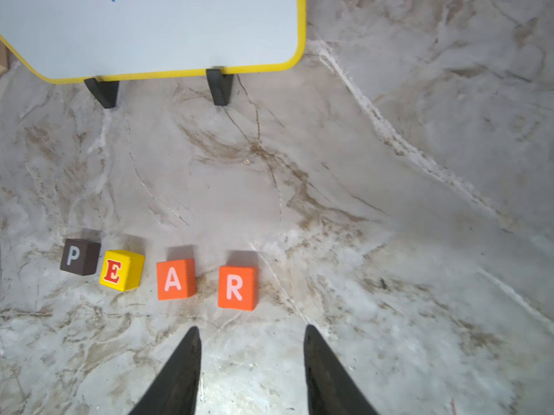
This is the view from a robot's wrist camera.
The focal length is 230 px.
<question>Depth of the surface at <436, 125> from the viewer?</question>
<answer>18.6cm</answer>
<question>Give me the direct distance from the surface at <436, 125> to the surface at <247, 93>.</question>
<answer>15.5cm</answer>
<question>What distance separates the surface at <98, 302> from the surface at <495, 307>?</question>
<answer>32.2cm</answer>
<question>Kindly provide the distance between the surface at <27, 34> and the surface at <470, 240>.</question>
<answer>40.9cm</answer>
<question>Check the photo: how much farther is the surface at <98, 302> than the surface at <495, 307>?</question>
<answer>4.6cm</answer>
<question>Checking: how far is the surface at <247, 93> from my camera right now?</question>
<answer>21.5cm</answer>
